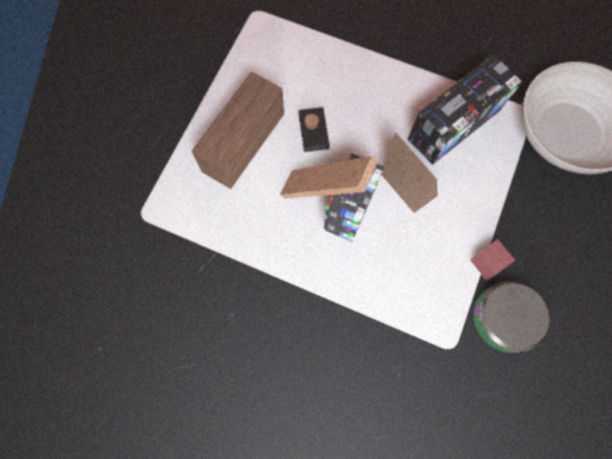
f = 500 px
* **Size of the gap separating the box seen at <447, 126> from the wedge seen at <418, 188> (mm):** 22
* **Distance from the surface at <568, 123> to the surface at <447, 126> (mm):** 213
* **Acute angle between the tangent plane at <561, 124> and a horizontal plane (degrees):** 0
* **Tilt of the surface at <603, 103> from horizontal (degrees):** 38
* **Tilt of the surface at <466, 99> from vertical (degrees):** 90
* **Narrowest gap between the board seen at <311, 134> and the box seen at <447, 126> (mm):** 111
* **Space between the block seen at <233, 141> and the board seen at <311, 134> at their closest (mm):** 20
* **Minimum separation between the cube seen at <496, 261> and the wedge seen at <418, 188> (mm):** 92
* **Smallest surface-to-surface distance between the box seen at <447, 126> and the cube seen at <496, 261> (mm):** 134
